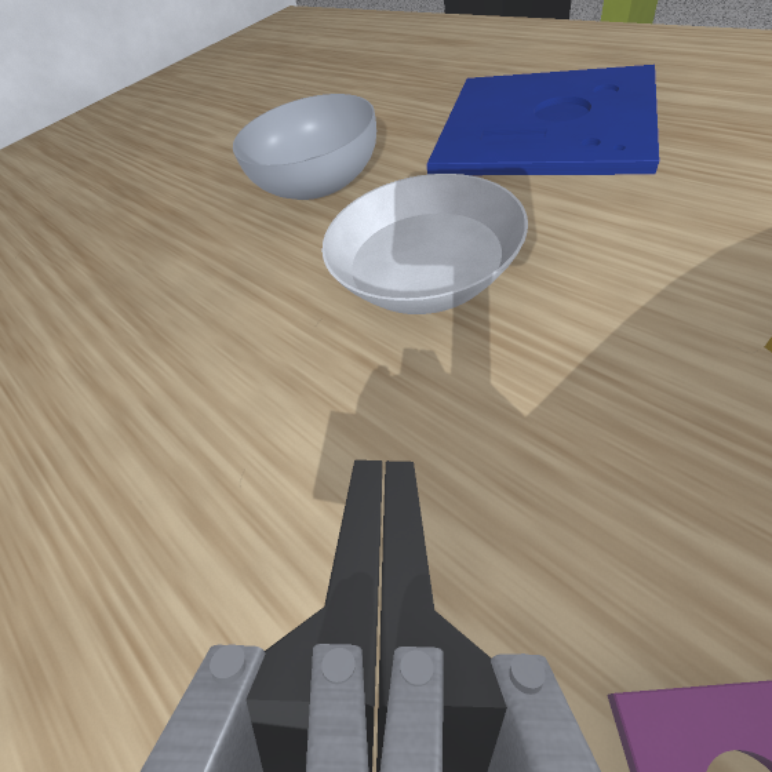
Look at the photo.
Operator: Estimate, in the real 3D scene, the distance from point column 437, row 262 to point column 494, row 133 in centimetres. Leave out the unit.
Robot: 14.3
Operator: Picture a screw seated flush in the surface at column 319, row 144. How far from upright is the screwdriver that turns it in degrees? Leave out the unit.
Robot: 42
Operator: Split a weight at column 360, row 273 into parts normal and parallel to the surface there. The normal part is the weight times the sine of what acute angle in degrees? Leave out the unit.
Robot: 89
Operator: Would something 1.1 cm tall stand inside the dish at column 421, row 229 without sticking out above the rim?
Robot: Yes
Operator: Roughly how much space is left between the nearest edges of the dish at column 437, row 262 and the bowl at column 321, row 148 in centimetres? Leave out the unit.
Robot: 3.1
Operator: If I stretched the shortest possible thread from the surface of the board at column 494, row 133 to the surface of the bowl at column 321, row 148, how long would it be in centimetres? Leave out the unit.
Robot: 3.7
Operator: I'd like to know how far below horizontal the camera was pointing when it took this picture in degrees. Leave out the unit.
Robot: 52
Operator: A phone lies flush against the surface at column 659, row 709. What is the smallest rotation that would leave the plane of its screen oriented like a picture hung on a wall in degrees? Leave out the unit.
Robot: 90
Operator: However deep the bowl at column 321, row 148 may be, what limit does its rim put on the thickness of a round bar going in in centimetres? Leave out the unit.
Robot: 9.7
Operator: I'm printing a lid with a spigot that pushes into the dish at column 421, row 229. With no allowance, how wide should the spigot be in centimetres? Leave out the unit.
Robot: 10.6
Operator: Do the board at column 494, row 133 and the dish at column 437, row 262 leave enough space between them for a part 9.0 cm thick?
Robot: No
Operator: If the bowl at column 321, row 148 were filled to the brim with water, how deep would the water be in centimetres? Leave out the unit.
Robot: 3.4
